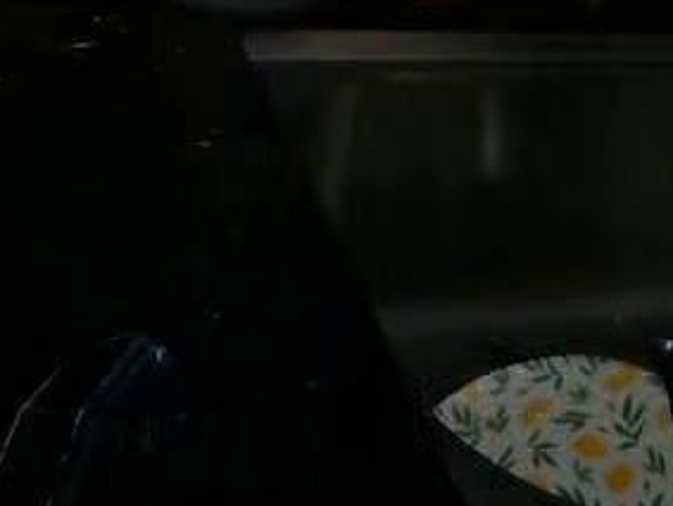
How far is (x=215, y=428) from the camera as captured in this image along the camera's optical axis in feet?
0.893

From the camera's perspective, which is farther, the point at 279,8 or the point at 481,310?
the point at 481,310

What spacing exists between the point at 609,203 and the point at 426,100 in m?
0.169

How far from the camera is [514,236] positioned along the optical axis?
664 millimetres

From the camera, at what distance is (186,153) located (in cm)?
40.7

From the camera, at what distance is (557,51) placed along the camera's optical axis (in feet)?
2.025

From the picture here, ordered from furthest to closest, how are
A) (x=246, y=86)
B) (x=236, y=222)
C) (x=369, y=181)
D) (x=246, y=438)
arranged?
(x=369, y=181)
(x=246, y=86)
(x=236, y=222)
(x=246, y=438)

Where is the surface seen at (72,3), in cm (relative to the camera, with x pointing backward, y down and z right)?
(-53.6, -13.8, -14.6)

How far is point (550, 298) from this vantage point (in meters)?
0.699

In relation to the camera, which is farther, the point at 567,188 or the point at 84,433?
the point at 567,188

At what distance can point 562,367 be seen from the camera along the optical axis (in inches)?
24.27

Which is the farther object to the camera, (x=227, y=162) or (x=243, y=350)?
(x=227, y=162)

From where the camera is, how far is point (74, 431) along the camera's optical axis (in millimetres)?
85

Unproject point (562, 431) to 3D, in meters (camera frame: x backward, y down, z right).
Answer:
(-0.571, 0.105, 0.133)

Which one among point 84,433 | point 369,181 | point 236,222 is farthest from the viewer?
point 369,181

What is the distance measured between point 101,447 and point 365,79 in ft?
1.644

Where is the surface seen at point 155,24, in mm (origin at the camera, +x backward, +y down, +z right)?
(-525, -124, -98)

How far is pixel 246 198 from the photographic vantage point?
382mm

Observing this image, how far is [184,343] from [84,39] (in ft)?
0.835

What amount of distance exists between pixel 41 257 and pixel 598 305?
478 millimetres

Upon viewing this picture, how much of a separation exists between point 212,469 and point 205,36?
1.035ft

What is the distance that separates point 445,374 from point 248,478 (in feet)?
1.280

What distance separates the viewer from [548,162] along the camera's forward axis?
0.640 m
